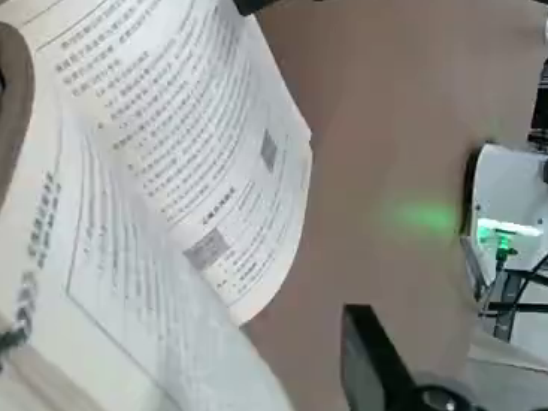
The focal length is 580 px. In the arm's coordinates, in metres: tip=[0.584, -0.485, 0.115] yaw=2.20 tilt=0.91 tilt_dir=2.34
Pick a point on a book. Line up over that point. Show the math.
Book: at (124, 220)
Spot straight below the gripper: (156, 307)
Error right in the picture ≈ 0.007 m, after correcting for the viewing angle (in raw pixels, the point is left of the landing spot)
Error up in the picture ≈ 0.022 m
Picture right, in the arm's axes = (cos(yaw), sin(yaw)) = (cos(2.20), sin(2.20)) = (-0.589, 0.808)
Picture up, in the arm's axes = (-sin(yaw), cos(yaw)) = (-0.808, -0.589)
Move = error right × picture right + error up × picture up = 0.007 × (-0.589, 0.808) + 0.022 × (-0.808, -0.589) = (-0.022, -0.007) m
Target = tip + move = (0.584, -0.485) + (-0.022, -0.007) = (0.562, -0.492) m
Distance to move = √((-0.022)² + (-0.007)²) = 0.023 m
Already lined up (within 0.02 m)? 0.023 ≥ 0.02, so no
